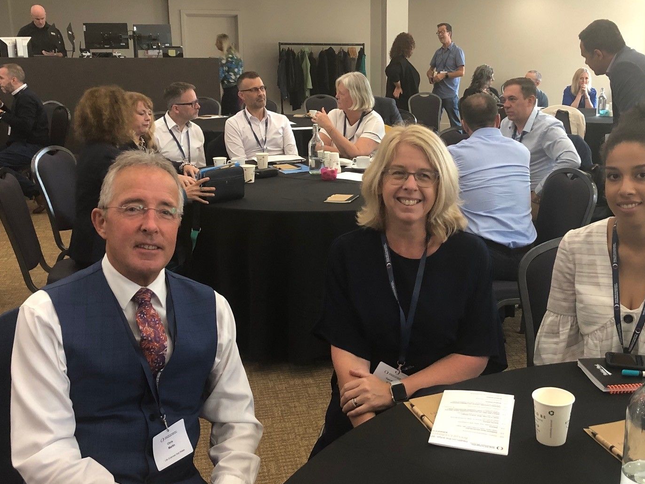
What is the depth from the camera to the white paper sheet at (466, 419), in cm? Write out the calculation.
Edges: (435, 417), (511, 427)
Real size parallel to the image plane ≈ 15.8 cm
Size in pixels = sqrt((511 - 435)^2 + (427 - 417)^2) = 77 px
Focal length ≈ 720 px
Depth = focal length * real size / size in pixels = 720 * 15.8 / 77 = 147.7 cm
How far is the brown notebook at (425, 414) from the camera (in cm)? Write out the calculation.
Edges: (429, 394), (429, 431)
Real size parallel to the image plane ≈ 7.9 cm
Size in pixels = 431 - 394 = 37 px
Depth = focal length * real size / size in pixels = 720 * 7.9 / 37 = 153.7 cm
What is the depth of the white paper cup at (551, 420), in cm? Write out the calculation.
Edges: (553, 387), (553, 446)
Real size parallel to the image plane ≈ 11.4 cm
Size in pixels = 446 - 387 = 59 px
Depth = focal length * real size / size in pixels = 720 * 11.4 / 59 = 139.1 cm
